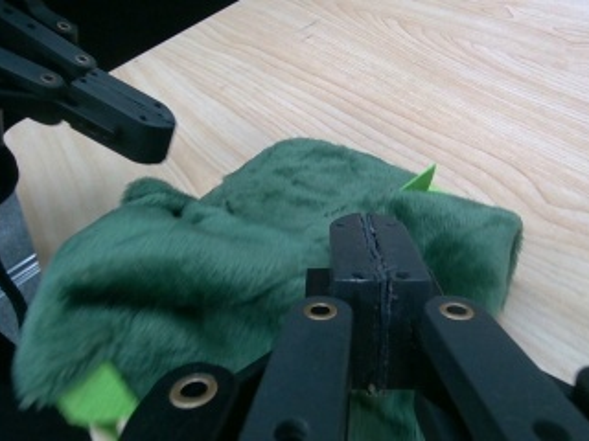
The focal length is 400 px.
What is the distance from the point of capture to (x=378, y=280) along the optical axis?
0.079m

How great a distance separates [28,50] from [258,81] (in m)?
0.220

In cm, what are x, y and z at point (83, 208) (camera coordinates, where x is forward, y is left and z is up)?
(32.2, 16.1, 0.9)

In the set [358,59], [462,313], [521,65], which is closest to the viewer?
[462,313]

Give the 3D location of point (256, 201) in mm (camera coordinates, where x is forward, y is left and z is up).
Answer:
(187, 17, 9)

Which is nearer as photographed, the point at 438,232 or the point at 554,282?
the point at 438,232

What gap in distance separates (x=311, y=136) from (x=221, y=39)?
230 millimetres

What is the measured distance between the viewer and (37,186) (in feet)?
1.188

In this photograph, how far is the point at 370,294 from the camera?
0.078m

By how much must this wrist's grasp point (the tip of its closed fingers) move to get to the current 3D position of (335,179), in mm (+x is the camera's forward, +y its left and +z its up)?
(72, -1, 25)

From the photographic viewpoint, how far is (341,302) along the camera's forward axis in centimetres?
7.3

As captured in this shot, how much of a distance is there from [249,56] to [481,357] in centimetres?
40.4

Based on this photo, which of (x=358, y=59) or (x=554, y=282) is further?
(x=358, y=59)

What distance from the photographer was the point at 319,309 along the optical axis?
7.2cm

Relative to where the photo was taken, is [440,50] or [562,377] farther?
[440,50]

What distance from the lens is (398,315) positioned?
78 millimetres

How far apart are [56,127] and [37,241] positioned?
16.5cm

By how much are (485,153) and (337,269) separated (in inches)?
7.79

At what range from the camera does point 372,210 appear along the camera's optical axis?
16.5 cm

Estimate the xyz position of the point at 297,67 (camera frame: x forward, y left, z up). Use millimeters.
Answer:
(367, -3, 141)

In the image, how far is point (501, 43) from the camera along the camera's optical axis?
0.999ft

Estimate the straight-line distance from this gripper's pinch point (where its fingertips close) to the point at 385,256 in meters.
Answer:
0.025

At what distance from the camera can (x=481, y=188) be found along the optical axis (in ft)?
0.728

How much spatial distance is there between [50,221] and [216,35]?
27.3cm

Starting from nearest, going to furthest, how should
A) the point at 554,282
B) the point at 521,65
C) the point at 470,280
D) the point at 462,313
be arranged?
1. the point at 462,313
2. the point at 470,280
3. the point at 554,282
4. the point at 521,65

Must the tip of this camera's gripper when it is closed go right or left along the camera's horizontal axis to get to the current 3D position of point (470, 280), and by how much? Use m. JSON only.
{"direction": "right", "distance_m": 0.040}

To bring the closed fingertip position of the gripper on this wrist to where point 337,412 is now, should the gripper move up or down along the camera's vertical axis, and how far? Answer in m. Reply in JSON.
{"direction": "down", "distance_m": 0.016}
